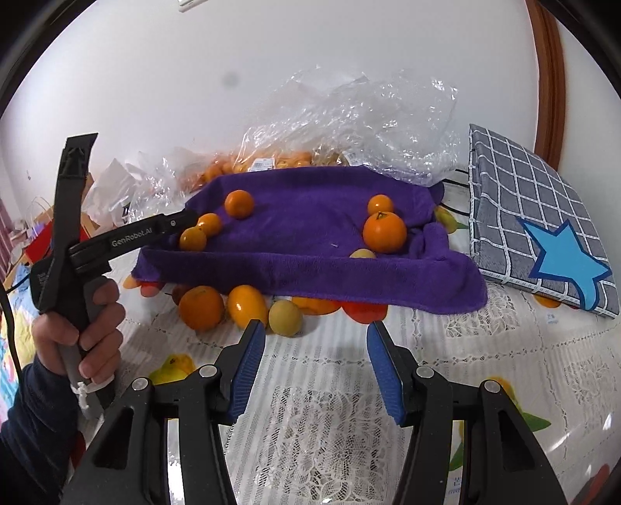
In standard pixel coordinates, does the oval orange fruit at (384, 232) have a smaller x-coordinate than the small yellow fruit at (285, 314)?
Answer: no
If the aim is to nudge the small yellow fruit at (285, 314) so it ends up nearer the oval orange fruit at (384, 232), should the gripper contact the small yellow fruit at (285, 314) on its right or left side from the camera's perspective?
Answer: left
